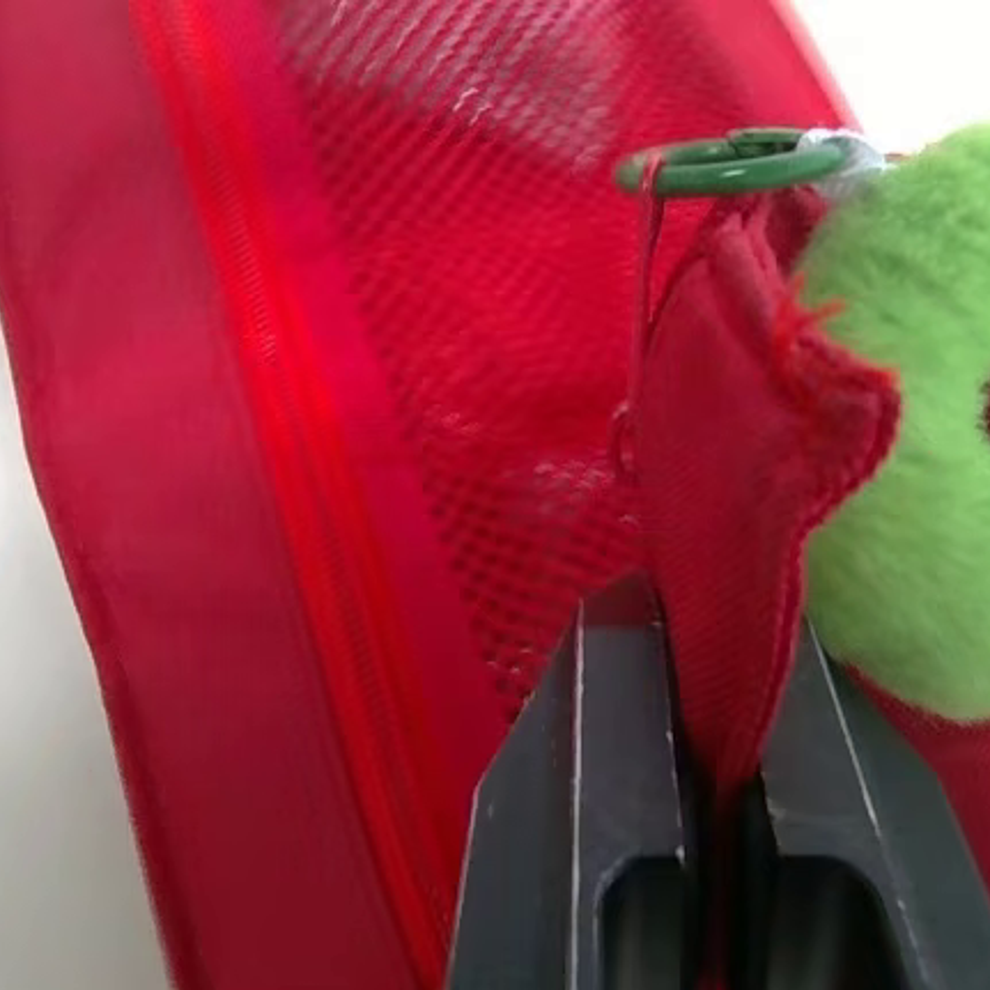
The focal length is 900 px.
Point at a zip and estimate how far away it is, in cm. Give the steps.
Location: (331, 584)
Endpoints: (280, 496), (350, 476)
Size in pixels = √((350 − 280)² + (496 − 476)²) = 73 px
Real size ≈ 1.1 cm
Depth = focal length × real size ÷ size in pixels = 900 × 1.1 ÷ 73 = 13.6 cm
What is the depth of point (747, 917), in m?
0.061
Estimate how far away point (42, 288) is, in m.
0.142
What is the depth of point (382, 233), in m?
0.147
